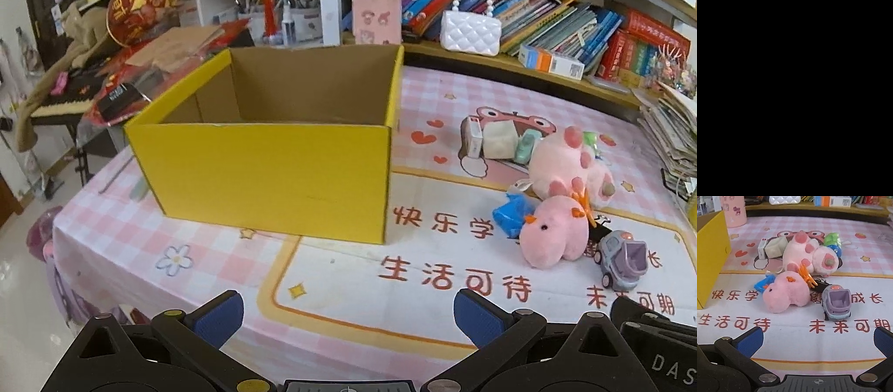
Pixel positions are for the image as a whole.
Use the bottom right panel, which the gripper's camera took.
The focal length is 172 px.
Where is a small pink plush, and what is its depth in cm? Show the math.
Location: (783, 295)
Edge pixels: (763, 297), (807, 284)
Span in pixels = √((807 − 763)² + (297 − 284)²) = 46 px
True span ≈ 7.4 cm
Distance from the camera = focal length × true span / span in pixels = 172 × 7.4 / 46 = 27.7 cm
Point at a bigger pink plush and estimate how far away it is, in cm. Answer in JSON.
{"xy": [810, 256], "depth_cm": 30.8}
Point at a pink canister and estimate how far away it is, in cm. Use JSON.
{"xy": [733, 203], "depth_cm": 48.4}
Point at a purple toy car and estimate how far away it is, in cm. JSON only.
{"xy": [838, 303], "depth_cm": 26.5}
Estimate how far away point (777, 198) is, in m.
0.592
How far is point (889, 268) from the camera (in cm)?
39.6
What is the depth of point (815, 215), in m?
0.646
